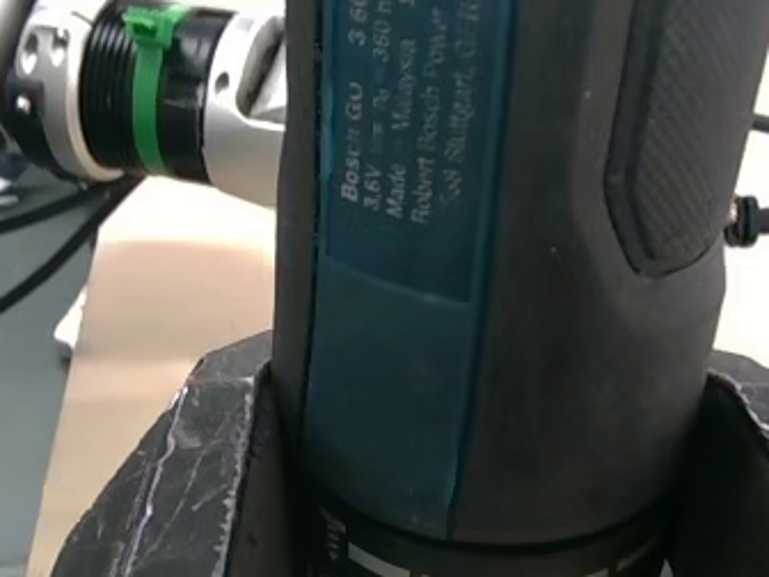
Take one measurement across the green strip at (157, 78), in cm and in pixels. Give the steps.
True span ≈ 4.9 cm
Edges: (157, 5), (157, 172)
Apparent span = 172 − 5 = 167 px
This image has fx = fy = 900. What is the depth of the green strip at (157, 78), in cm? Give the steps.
Depth = focal length × true span / apparent span = 900 × 4.9 / 167 = 26.4 cm
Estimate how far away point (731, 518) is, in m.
0.073
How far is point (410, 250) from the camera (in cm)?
6.2
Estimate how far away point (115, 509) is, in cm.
6.5
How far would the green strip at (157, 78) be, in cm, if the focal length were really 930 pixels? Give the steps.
Depth = focal length × true span / apparent span = 930 × 4.9 / 167 = 27.3 cm
